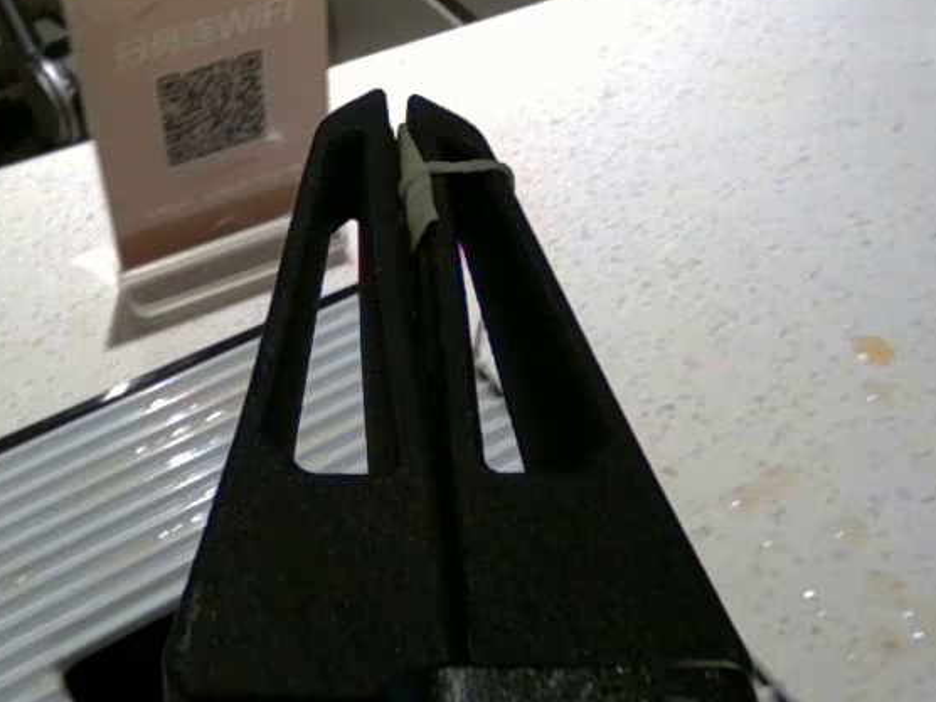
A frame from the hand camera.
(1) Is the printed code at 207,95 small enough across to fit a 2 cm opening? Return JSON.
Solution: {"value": false}
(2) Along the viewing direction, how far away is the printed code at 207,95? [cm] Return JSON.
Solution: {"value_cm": 42.7}
